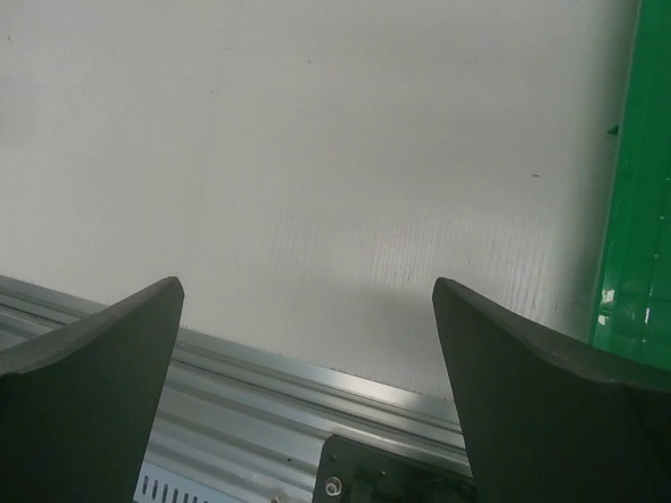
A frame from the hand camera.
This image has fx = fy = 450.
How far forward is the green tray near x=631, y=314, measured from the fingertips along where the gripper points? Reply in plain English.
Along the tool axis, the green tray near x=631, y=314 sits beyond the tool tip by 66 mm.
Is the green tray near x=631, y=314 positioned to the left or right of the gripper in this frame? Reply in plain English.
In this image, the green tray near x=631, y=314 sits on the gripper's right.
